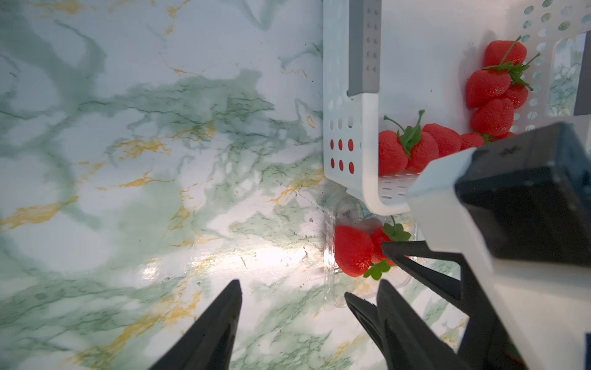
[request] Which of the two, the counter at (128, 160) or point (450, 134), is further from the camera? Answer in a sentence.
[reply] Of the pair the counter at (128, 160) and point (450, 134), the one farther out is point (450, 134).
[request] In this picture, how far from the camera is point (446, 184)? Answer in a sentence.
[reply] Seen from the camera, point (446, 184) lies at a depth of 2.8 inches.
[request] Could you estimate how far point (317, 81) is from the camera? Answer in a sentence.
[reply] The z-distance from the camera to point (317, 81) is 7.3 inches.
[request] Camera-to-point (411, 51) range? Answer in a sentence.
[reply] Point (411, 51) appears at a camera distance of 8.6 inches.
[request] In terms of depth, which comes first from the camera: point (102, 167) or point (383, 296)? Answer in a sentence.
[reply] Of the two, point (102, 167) and point (383, 296), the one nearest the camera is point (383, 296).
[request] What's the distance from my viewpoint to point (238, 54)? Answer in a sentence.
[reply] From the look of it, point (238, 54) is 6.3 inches from the camera.
